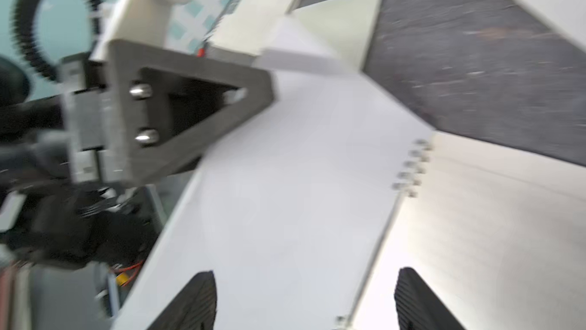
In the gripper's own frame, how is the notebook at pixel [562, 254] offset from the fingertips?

Move 0.155m to the right, 0.052m down and 0.064m forward.

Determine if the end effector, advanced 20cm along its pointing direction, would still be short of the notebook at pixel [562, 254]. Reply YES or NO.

NO

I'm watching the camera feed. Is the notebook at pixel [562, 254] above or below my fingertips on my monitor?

In the picture, the notebook at pixel [562, 254] is above the fingertips.

